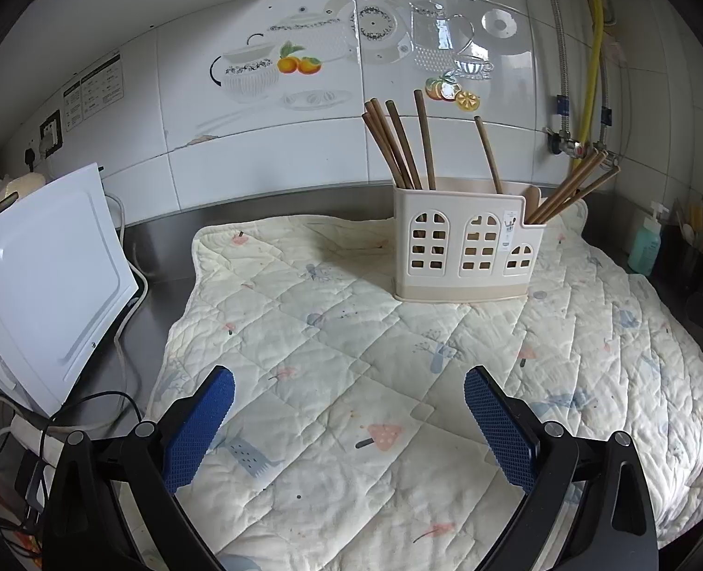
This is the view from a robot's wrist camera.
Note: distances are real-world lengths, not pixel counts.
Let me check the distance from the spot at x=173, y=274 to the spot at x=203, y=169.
approx 206 millimeters
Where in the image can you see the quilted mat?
x=370, y=359
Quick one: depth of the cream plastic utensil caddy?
It's 305 millimeters away.
